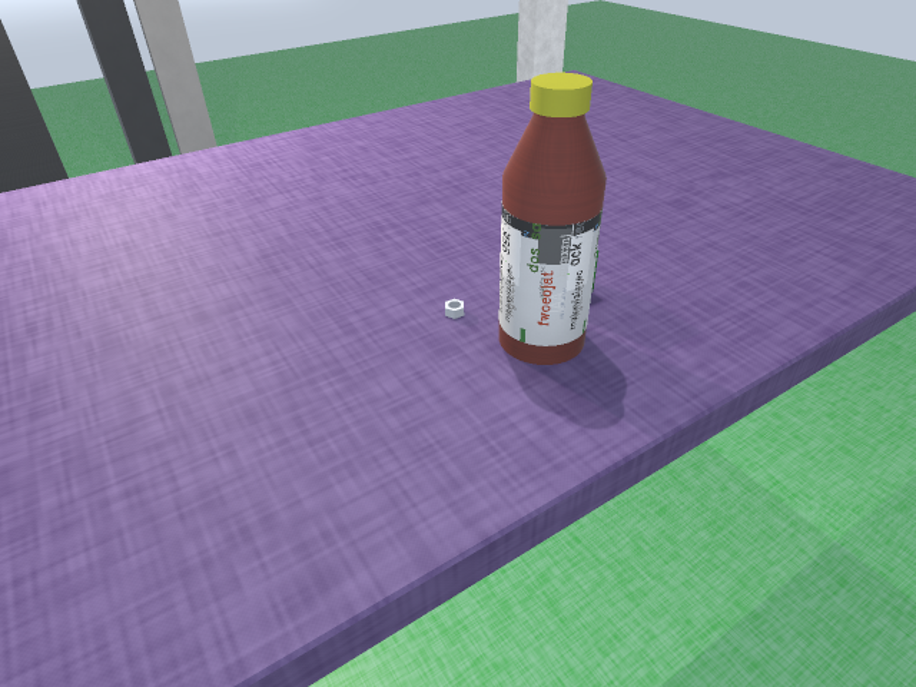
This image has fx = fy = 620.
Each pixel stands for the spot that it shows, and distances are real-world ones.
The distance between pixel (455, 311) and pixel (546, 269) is 9.4cm.
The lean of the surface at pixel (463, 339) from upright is 90 deg.
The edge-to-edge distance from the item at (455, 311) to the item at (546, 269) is 2.9cm.
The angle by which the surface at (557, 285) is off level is 90 deg.
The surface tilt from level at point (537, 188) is 66 deg.
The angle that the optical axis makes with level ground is 38 deg.
